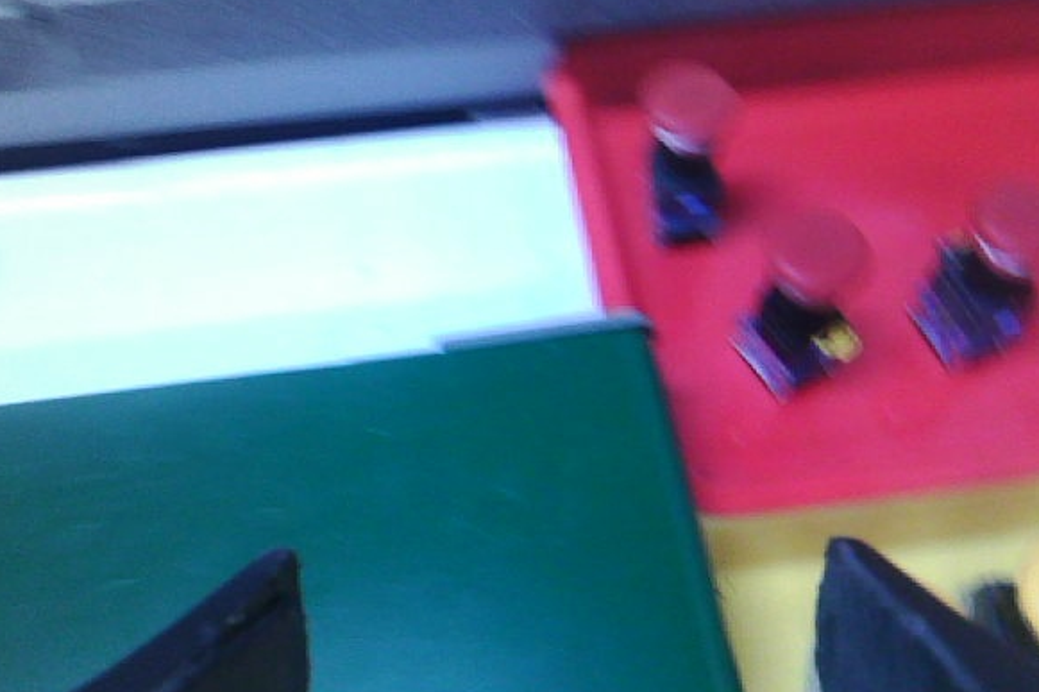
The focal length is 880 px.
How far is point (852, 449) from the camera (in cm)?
36.9
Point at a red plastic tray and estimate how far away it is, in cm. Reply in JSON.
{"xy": [882, 113], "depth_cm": 46.4}
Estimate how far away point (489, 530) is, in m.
0.28
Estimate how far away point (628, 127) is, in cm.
45.9
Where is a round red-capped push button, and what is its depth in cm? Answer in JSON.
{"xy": [689, 101], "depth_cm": 36.0}
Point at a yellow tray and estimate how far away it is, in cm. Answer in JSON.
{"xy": [954, 539], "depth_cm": 34.8}
